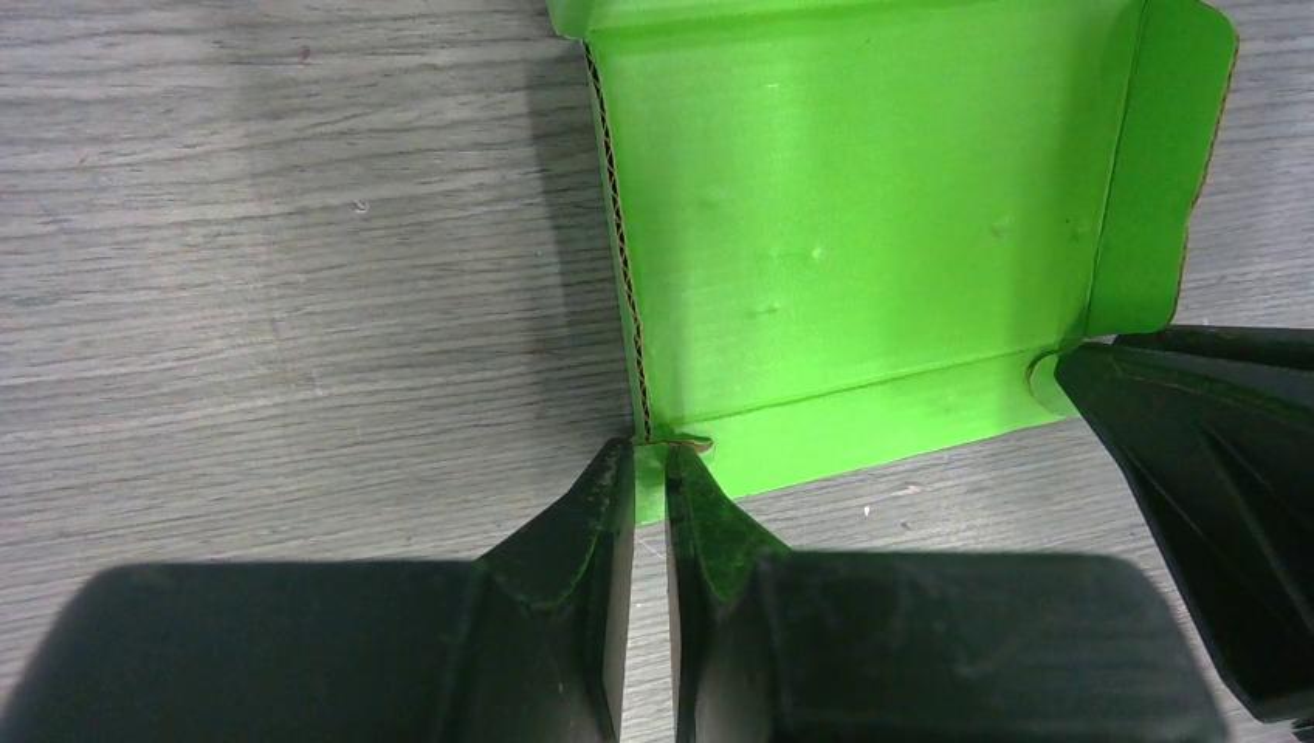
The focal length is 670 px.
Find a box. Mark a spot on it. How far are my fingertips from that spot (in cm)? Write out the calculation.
Where the fingertips would meet: at (645, 456), depth ≈ 14.9 cm
Box: at (905, 169), depth ≈ 13.7 cm
Forward = object depth − fingertip depth = 13.7 − 14.9 = -1.2 cm
Right of the fingertips ≈ 5.4 cm
Down from the fingertips ≈ -6.0 cm
Distance = √(forward² + right² + down²) = √((-1.2)² + 5.4² + (-6.0)²) = 8.2 cm
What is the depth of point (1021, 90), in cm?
13.6
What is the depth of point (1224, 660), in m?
0.128
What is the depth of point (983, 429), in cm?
16.8
